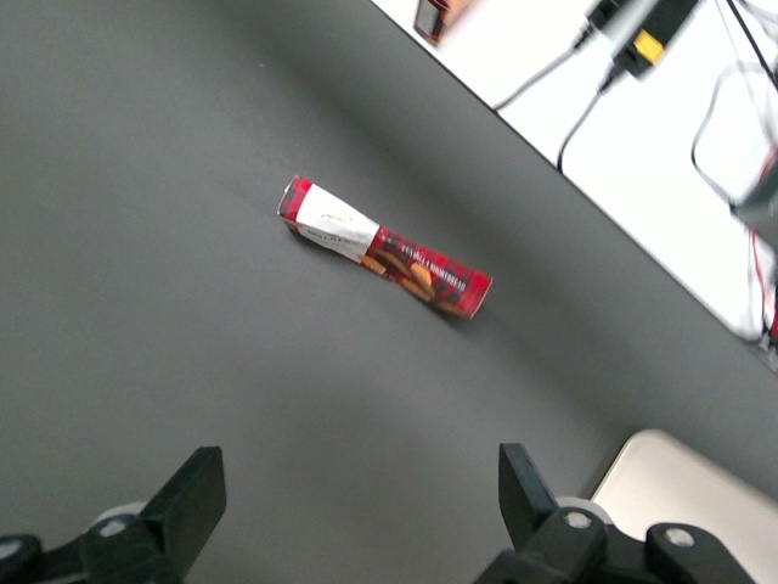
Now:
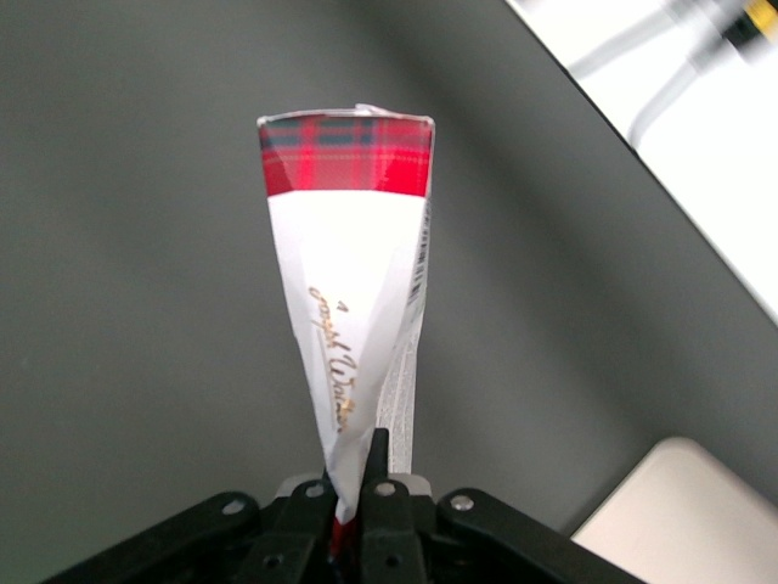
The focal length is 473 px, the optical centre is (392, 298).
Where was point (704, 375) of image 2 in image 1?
[658, 370]
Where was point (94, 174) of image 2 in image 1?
[44, 252]
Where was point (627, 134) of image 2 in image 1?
[555, 157]
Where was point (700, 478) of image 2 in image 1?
[670, 468]
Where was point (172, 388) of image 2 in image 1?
[147, 460]
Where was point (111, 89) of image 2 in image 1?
[56, 166]
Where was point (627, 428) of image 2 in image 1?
[598, 431]
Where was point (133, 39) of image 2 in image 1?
[75, 116]
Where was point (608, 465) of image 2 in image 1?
[586, 469]
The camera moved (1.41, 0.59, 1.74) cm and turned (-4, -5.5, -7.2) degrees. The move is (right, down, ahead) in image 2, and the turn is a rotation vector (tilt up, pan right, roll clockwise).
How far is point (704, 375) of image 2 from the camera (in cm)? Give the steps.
Match in image 1: (658, 370)
Lens distortion: small
Corrected for the turn = (658, 370) rotated by (4, 5.5, 7.2) degrees = (708, 377)
Shift in x = 708 - 704 = 4 px, too small to triangulate
Depth: about 53.3 cm
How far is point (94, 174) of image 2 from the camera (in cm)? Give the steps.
Match in image 1: (44, 252)
Lens distortion: small
Corrected for the turn = (44, 252) rotated by (4, 5.5, 7.2) degrees = (116, 184)
Shift in x = 116 - 94 = 22 px
Pixels from centre = 116 - 392 = -276 px
Depth = (focal length * move right - pixels from centre * move ahead) / shift = (473 * 1.41 - (-276) * 1.74) / 22 = (666.93 - (-480.24)) / 22 = 1147.17 / 22 = 52.1 cm
